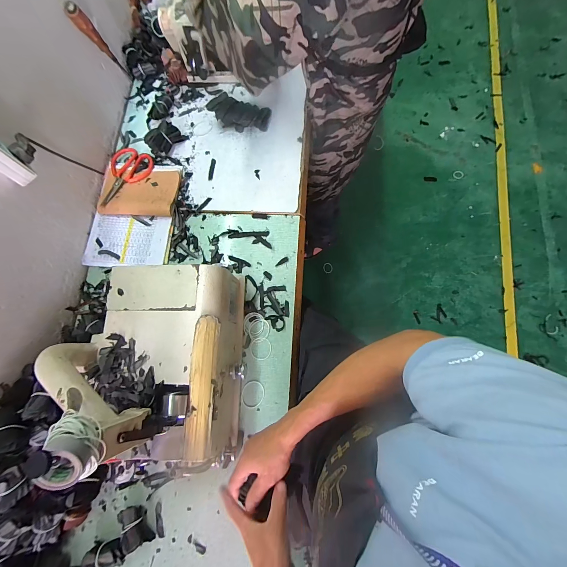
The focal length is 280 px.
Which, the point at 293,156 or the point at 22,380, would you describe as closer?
the point at 22,380

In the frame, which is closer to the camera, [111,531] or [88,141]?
[111,531]

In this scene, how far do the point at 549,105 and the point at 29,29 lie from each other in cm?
228.4

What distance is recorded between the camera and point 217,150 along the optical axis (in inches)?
30.08

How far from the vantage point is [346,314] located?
1352 millimetres

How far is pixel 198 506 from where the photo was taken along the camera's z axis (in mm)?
559

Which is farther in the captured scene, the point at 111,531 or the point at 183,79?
the point at 183,79

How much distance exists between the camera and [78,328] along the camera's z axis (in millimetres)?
629

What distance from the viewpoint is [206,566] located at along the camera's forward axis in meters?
0.53

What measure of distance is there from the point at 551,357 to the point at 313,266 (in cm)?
117.4

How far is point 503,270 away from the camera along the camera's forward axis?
1.38m

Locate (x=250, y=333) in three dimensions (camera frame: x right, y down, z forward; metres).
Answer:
(-0.075, 0.114, 0.633)

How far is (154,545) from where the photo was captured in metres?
0.54

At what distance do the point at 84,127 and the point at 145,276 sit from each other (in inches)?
18.95

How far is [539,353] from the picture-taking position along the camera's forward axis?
50.38 inches

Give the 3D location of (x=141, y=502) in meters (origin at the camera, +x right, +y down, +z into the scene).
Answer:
(-0.286, 0.442, 0.562)

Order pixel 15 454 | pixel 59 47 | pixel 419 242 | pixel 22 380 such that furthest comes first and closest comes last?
pixel 419 242
pixel 59 47
pixel 22 380
pixel 15 454

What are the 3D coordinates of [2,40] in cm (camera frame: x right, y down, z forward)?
(-53.0, -45.7, 52.4)

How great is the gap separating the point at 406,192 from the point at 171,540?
162.7cm

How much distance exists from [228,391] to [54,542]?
0.42m

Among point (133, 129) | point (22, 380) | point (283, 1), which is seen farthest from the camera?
point (133, 129)

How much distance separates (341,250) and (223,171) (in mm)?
828

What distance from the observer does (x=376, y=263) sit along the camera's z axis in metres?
1.42
